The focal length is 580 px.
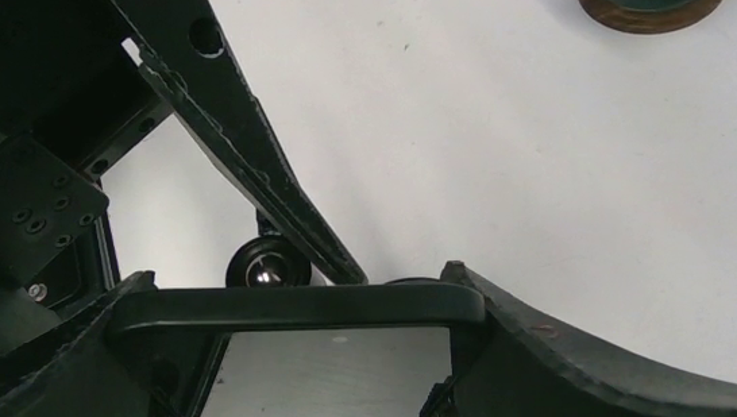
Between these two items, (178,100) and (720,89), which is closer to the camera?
(178,100)

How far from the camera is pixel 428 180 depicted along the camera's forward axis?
40.4cm

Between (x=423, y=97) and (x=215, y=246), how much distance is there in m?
0.187

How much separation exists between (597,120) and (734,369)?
16.5 centimetres

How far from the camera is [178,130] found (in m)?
0.475

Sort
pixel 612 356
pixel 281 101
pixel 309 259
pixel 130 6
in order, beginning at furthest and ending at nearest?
1. pixel 281 101
2. pixel 309 259
3. pixel 130 6
4. pixel 612 356

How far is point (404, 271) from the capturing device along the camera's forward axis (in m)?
0.377

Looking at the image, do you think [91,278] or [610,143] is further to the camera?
[91,278]

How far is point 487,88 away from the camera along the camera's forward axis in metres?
0.427

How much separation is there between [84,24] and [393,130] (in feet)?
1.027

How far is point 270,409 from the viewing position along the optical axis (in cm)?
13.2

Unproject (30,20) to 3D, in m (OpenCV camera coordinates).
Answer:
(-0.074, -0.041, 0.119)

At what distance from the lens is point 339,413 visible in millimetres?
138

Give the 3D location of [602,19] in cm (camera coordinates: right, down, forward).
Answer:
(16.3, -13.4, 42.8)

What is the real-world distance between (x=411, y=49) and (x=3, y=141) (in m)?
0.360

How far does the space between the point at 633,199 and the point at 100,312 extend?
33.5 centimetres

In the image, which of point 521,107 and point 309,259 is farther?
point 521,107

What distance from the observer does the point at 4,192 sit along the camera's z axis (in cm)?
14.7

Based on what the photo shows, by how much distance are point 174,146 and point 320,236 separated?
0.351 meters

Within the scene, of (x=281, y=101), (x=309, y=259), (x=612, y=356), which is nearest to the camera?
(x=612, y=356)

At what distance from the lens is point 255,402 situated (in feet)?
0.417

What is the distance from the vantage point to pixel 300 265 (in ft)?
0.579

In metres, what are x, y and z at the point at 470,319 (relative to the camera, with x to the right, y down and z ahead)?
(0.018, 0.020, 0.106)
